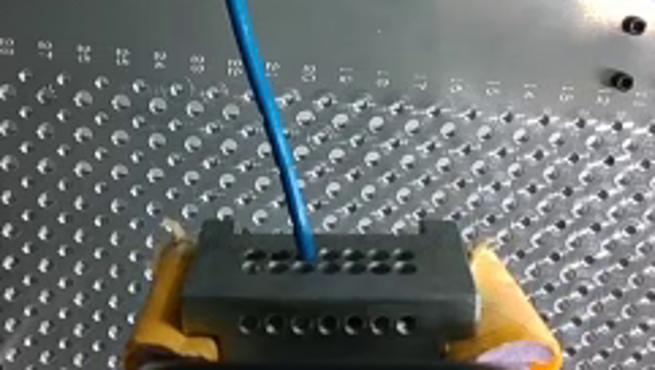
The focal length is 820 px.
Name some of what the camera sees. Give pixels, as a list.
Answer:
- grey connector block (330,270)
- cable (245,23)

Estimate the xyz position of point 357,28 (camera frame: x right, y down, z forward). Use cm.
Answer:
(1.6, -8.2, 42.9)

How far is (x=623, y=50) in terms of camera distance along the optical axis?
0.44 meters

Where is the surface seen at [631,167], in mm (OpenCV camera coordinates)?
(169, -10, 458)

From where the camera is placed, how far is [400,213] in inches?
18.29

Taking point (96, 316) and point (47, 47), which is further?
point (96, 316)

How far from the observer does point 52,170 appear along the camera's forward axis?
0.45 meters

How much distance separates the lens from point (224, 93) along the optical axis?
17.31 inches

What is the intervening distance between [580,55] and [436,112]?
0.08 meters

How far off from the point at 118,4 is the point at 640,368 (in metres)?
0.37

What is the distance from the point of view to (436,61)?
0.44m

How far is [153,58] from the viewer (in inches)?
17.04

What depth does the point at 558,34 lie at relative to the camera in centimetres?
43.2

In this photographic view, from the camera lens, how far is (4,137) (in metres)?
0.45

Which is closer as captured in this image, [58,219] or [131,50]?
[131,50]
